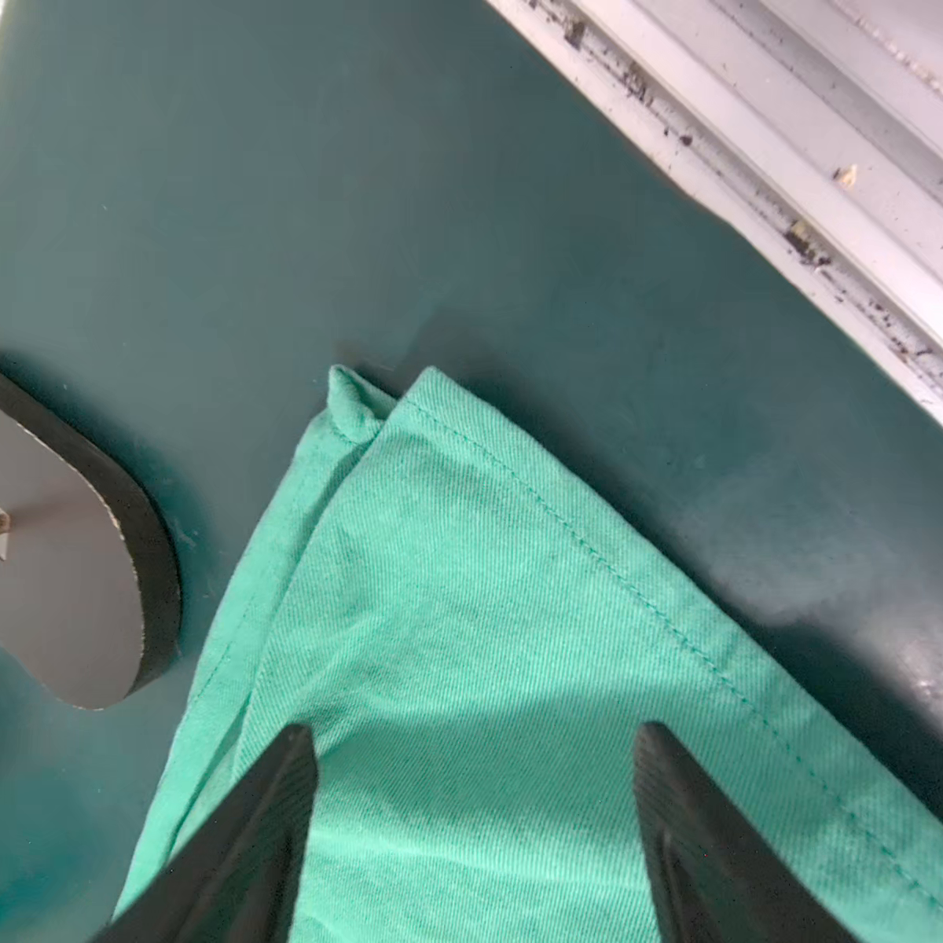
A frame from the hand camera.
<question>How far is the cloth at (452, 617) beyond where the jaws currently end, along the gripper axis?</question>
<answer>Approx. 0.080 m.</answer>
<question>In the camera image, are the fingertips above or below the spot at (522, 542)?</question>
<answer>Below.</answer>
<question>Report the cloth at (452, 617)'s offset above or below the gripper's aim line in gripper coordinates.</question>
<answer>0.039 m down.</answer>
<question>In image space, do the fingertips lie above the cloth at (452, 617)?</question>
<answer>No.</answer>
